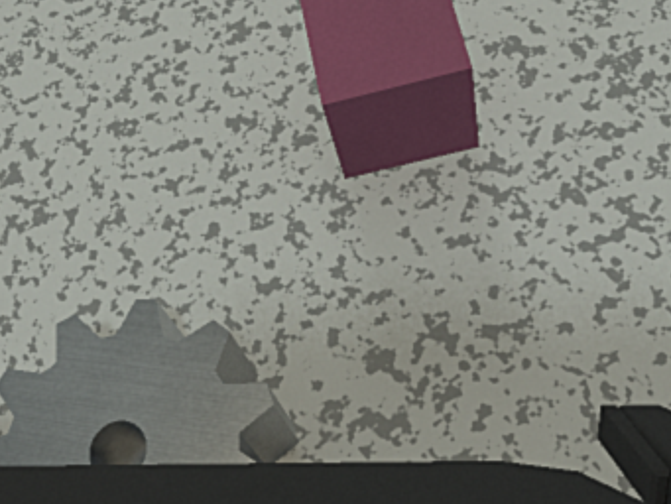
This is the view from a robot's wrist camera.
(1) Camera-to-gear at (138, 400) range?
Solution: 16.7 cm
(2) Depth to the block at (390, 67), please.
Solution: 18.1 cm
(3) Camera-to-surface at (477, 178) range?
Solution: 19.9 cm
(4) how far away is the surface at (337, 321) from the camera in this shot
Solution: 19.1 cm
